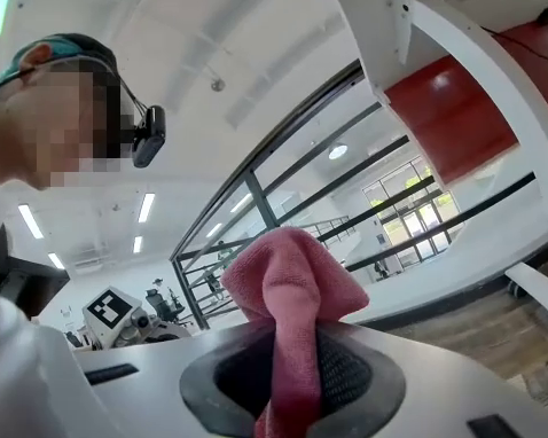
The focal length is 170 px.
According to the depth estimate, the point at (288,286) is 9.2 centimetres from the camera.
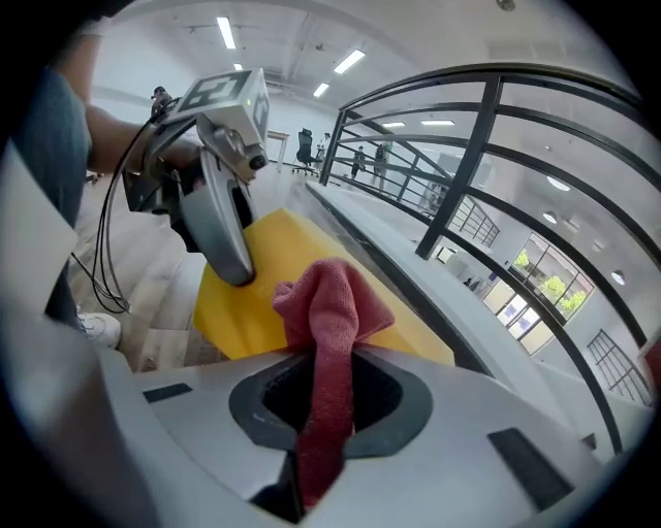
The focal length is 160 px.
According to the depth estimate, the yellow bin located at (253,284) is 11.1 centimetres from the camera.
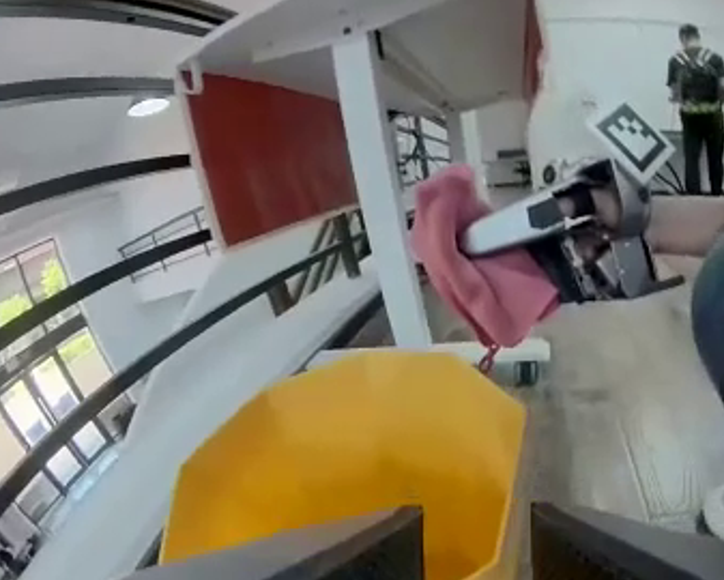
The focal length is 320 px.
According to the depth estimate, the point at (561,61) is 294.9 centimetres from the camera.
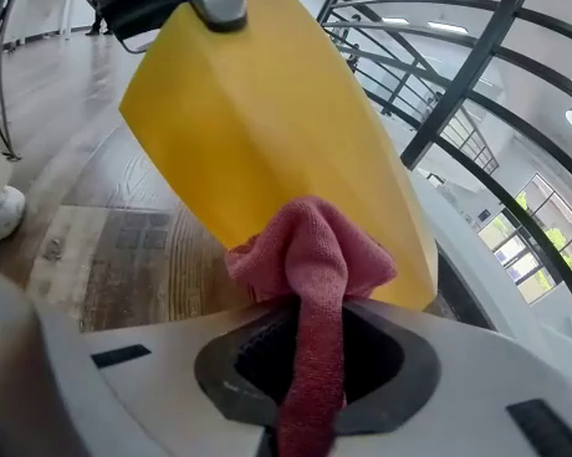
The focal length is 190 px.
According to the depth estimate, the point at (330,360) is 7.9 centimetres from the camera.
